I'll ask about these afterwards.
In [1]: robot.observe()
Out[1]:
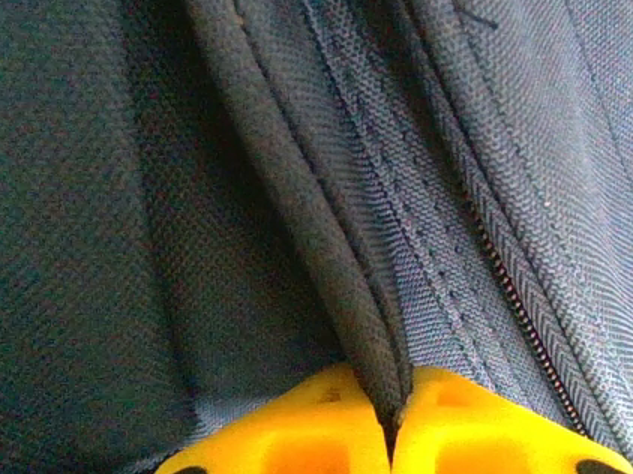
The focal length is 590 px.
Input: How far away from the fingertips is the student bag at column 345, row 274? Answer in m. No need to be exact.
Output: roughly 0.03 m
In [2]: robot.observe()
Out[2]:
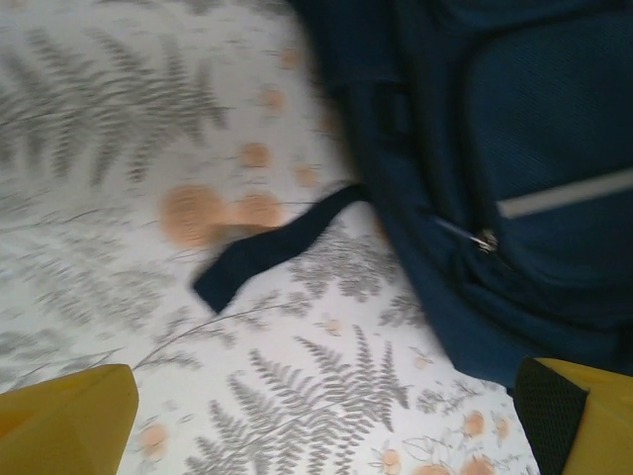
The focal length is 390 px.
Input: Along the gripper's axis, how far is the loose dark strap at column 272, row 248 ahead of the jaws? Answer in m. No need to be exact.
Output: roughly 0.14 m
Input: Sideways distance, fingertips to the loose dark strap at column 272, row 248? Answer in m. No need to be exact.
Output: left: 0.03 m
